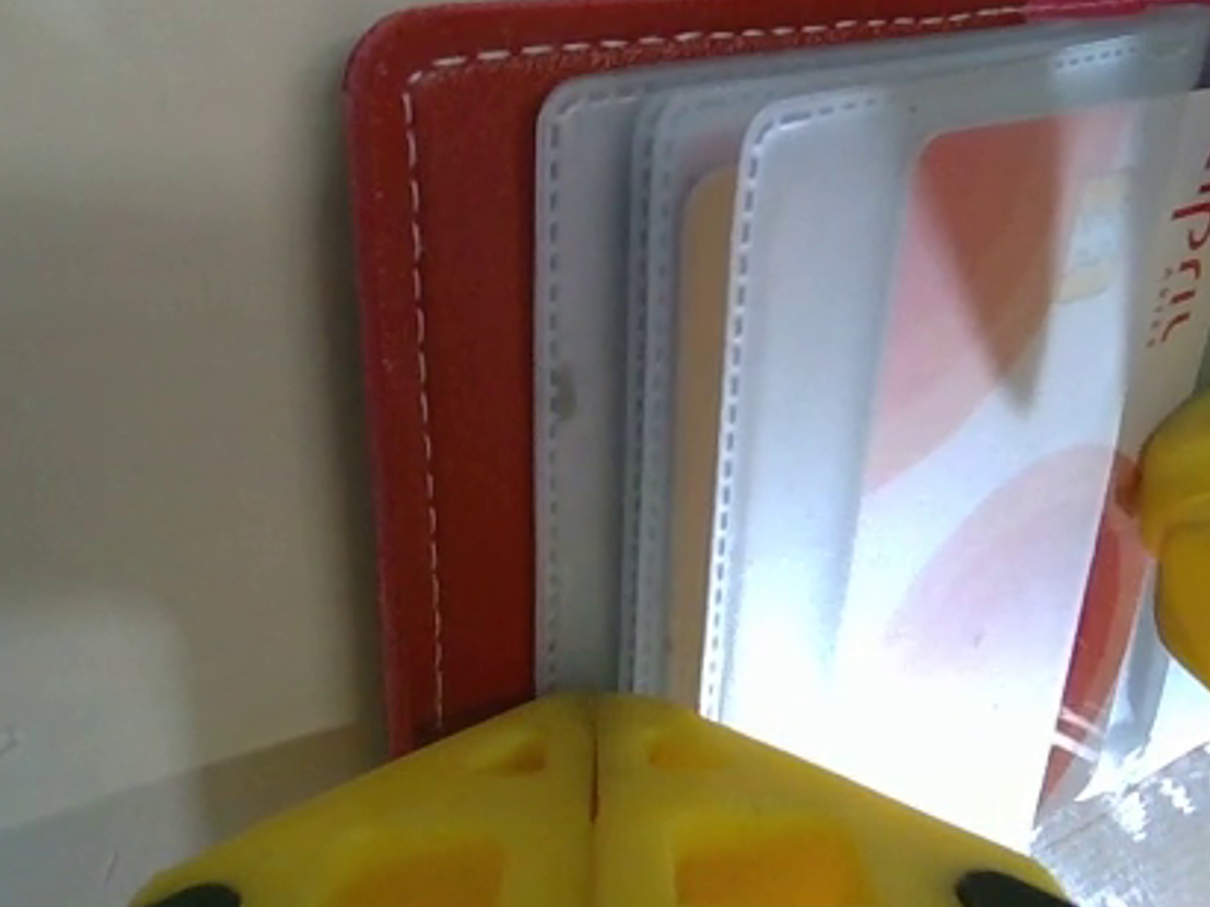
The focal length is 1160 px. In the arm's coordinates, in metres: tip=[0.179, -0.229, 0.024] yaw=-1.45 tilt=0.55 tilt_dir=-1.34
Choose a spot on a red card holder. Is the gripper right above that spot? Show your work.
Red card holder: pixel (448, 83)
Going straight down, the gripper lands at: (544, 693)
Gap right in the picture ≈ -0.008 m
Gap up in the picture ≈ 0.054 m
Picture right, in the arm's axes = (cos(yaw), sin(yaw)) = (cos(-1.45), sin(-1.45)) = (0.121, -0.993)
Picture up, in the arm's axes = (-sin(yaw), cos(yaw)) = (0.993, 0.121)
Move = gap right × picture right + gap up × picture up = -0.008 × (0.121, -0.993) + 0.054 × (0.993, 0.121) = (0.053, 0.014) m
Target = tip + move = (0.179, -0.229) + (0.053, 0.014) = (0.232, -0.215) m
Length of the move = √(0.053² + 0.014²) = 0.055 m
Lined up (within 0.02 m)? 0.055 ≥ 0.02, so no
